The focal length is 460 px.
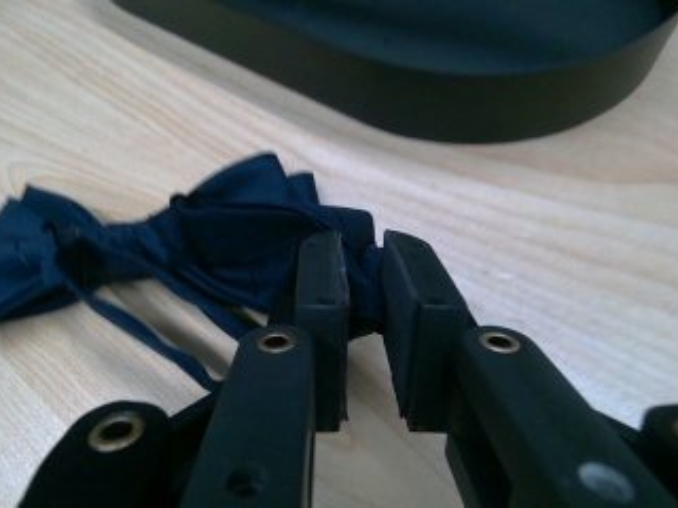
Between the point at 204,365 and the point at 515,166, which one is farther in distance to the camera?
the point at 515,166

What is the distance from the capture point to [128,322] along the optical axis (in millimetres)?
126

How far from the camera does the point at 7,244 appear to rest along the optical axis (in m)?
0.135

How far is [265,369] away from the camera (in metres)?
0.064

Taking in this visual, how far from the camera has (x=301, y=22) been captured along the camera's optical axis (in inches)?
8.10

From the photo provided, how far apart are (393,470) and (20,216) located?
0.140 meters

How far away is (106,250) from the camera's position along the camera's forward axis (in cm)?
12.6

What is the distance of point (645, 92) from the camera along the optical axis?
0.549 ft

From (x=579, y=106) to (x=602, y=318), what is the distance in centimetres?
7.0

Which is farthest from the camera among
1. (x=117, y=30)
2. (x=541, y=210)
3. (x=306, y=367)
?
(x=117, y=30)

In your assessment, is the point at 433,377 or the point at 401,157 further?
the point at 401,157

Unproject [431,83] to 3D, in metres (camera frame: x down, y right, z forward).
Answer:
(-0.052, 0.028, 0.141)

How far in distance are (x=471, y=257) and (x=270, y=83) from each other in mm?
109

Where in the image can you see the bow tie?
(193,240)

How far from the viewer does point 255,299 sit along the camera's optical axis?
0.398 feet

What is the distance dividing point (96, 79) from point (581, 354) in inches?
8.52

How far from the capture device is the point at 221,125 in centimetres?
17.8

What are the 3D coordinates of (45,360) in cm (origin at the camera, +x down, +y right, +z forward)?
(3.2, -8.7, 13.2)
